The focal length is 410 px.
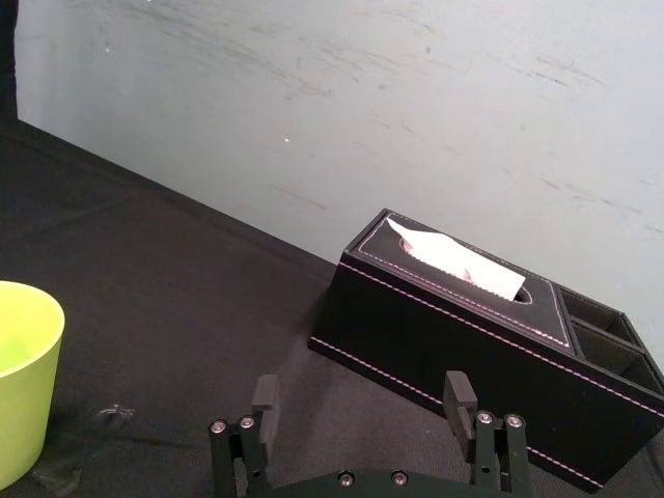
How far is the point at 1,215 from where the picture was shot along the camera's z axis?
360mm

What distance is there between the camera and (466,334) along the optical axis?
287mm

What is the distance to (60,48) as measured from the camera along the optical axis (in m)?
0.81

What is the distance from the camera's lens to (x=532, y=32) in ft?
1.82

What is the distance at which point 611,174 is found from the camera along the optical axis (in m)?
0.58

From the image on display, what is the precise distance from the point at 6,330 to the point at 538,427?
0.33m

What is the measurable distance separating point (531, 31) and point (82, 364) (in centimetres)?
64.4

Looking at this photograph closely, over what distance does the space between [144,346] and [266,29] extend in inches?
22.68

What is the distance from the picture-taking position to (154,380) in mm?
266

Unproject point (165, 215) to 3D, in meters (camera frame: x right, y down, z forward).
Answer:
(-0.189, -0.045, 0.450)

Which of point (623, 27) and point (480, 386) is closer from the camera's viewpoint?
point (480, 386)

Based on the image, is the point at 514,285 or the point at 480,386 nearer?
the point at 480,386

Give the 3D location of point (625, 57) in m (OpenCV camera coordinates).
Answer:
(0.381, -0.262, 0.534)

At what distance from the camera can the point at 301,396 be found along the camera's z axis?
11.52 inches

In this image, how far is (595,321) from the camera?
1.244ft

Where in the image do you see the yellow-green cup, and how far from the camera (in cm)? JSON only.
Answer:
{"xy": [21, 375], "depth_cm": 15.5}

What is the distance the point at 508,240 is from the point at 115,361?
581 millimetres

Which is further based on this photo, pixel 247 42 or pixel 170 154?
pixel 170 154
